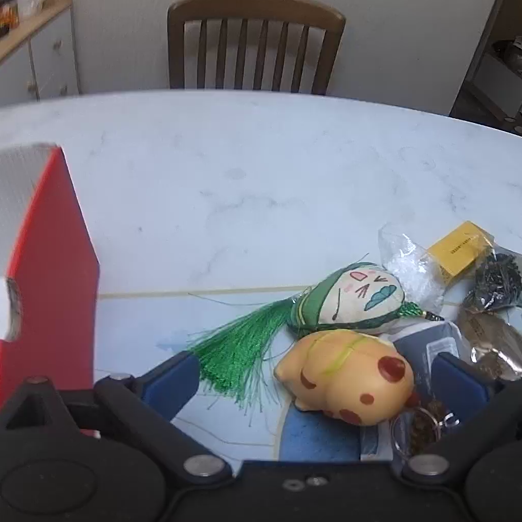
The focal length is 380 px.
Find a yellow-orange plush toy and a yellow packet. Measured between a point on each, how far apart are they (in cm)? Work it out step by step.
Yellow-orange plush toy: at (352, 376), depth ~ 16.9 cm
Yellow packet: at (458, 248), depth ~ 28.5 cm
Gap in the image plane ~ 11.4 cm
Depth gap = 28.5 - 16.9 = 11.6 cm
Straight-line distance = sqrt(gap in the image plane**2 + depth gap**2) = sqrt(11.4**2 + 11.6**2) = 16.3 cm
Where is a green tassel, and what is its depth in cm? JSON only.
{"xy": [230, 355], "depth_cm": 22.3}
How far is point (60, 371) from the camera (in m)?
0.15
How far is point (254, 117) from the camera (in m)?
0.41
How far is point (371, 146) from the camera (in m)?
0.41
